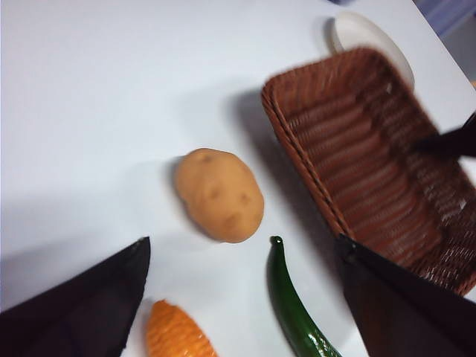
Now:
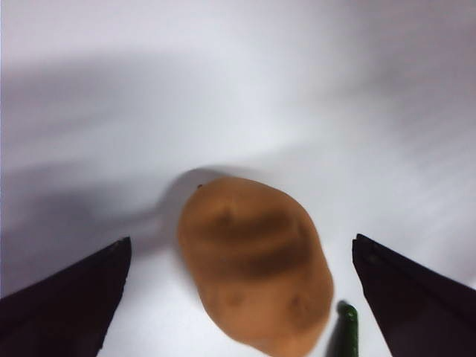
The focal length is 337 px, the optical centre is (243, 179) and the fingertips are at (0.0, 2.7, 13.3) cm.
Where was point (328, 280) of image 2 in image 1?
[259, 194]
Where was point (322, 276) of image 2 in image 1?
[256, 189]
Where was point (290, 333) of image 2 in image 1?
[242, 214]
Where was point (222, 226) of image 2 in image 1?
[205, 162]
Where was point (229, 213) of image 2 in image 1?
[207, 157]
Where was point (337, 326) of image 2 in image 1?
[270, 252]
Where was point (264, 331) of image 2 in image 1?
[229, 210]
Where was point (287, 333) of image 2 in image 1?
[241, 214]
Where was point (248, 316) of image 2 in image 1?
[221, 202]
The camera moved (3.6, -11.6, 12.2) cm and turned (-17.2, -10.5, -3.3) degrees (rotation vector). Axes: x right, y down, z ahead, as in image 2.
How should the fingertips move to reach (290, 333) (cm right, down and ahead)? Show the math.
Same point in image 1: (242, 214)
Lens distortion: small
Without the rotation = (242, 214) rotated by (17.2, 10.5, 3.3) degrees = (306, 113)
Parallax in y = 113 − 333 = -220 px
Pixels from centre = 113 − 179 = -66 px
Depth = (focal length × move down − pixels from centre × move ahead) ÷ parallax = (337 × (-11.6) − (-66) × 12.2) ÷ (-220) = (-3909.2 − (-805.2)) ÷ (-220) = -3104 ÷ (-220) = 14.1 cm
Right of the camera = (x − centre x) × depth ÷ focal length = (290 − 243) × 14.1 ÷ 337 = 2.0 cm
Down from the camera = (y − centre y) × depth ÷ focal length = (333 − 179) × 14.1 ÷ 337 = 6.4 cm
From the fingertips = (right, down, depth) − fingertips = (2.0, 6.4, 14.1) − (0.0, 2.7, 13.3) = (2.0, 3.7, 0.8) cm
If I closed now, would that point be between the fingertips? no
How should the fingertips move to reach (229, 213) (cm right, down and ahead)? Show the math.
Same point in image 1: (207, 157)
Lens distortion: small
Without the rotation = (207, 157) rotated by (17.2, 10.5, 3.3) degrees = (274, 50)
Parallax in y = 50 − 213 = -163 px
Pixels from centre = 50 − 179 = -129 px
Depth = (focal length × move down − pixels from centre × move ahead) ÷ parallax = (337 × (-11.6) − (-129) × 12.2) ÷ (-163) = (-3909.2 − (-1573.8)) ÷ (-163) = -2335.4 ÷ (-163) = 14.3 cm
Right of the camera = (x − centre x) × depth ÷ focal length = (229 − 243) × 14.3 ÷ 337 = -0.6 cm
Down from the camera = (y − centre y) × depth ÷ focal length = (213 − 179) × 14.3 ÷ 337 = 1.4 cm
From the fingertips = (right, down, depth) − fingertips = (-0.6, 1.4, 14.3) − (0.0, 2.7, 13.3) = (-0.6, -1.3, 1.0) cm
If I closed now, would that point be between the fingertips? maybe
